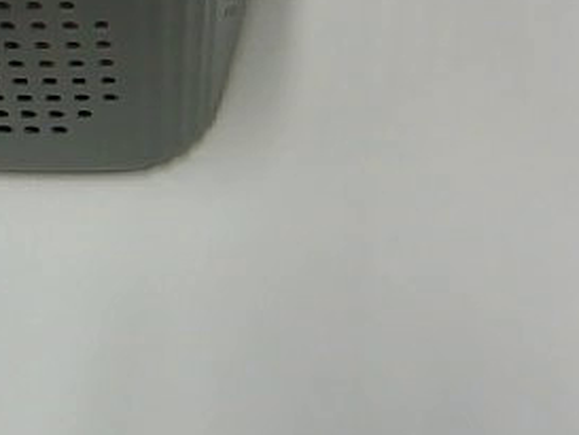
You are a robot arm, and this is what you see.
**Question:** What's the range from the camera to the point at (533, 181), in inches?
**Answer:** Approx. 17.1 in

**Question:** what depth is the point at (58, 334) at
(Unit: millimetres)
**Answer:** Approx. 385 mm

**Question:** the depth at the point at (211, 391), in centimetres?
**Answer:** Approx. 37.8 cm

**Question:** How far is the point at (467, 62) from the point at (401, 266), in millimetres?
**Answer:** Approx. 109 mm

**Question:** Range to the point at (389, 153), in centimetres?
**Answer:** Approx. 43.7 cm

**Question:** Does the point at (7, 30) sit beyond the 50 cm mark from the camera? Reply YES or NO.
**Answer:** NO

